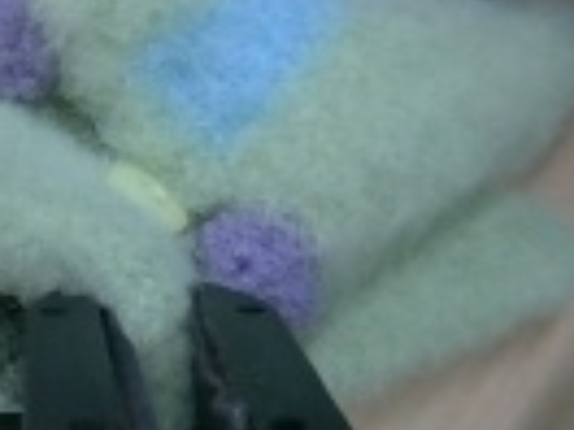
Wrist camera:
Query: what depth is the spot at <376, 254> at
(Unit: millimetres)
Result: Roughly 105 mm.
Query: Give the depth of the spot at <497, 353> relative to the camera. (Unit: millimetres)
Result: Roughly 145 mm.
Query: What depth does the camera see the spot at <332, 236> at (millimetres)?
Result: Roughly 100 mm.
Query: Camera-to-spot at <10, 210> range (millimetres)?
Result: Roughly 88 mm.
